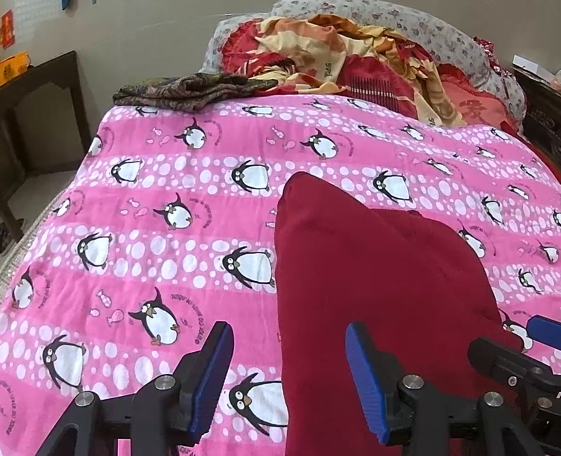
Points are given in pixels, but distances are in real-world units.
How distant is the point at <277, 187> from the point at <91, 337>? Approximately 287 mm.
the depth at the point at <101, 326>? Approximately 223 mm.
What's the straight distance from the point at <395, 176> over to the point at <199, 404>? Approximately 380 mm.
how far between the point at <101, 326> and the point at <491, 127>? Approximately 843 mm.
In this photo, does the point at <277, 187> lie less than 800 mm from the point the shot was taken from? Yes.
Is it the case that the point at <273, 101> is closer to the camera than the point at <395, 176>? No.
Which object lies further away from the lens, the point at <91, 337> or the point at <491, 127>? The point at <491, 127>.
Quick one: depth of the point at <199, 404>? Approximately 67 mm.
